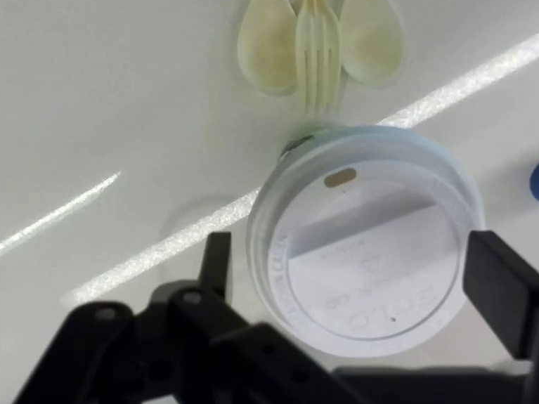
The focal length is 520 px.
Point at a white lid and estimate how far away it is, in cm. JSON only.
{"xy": [364, 220], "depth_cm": 17.5}
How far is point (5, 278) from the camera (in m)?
0.321
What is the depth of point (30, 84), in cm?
28.7
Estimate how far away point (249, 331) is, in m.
0.099
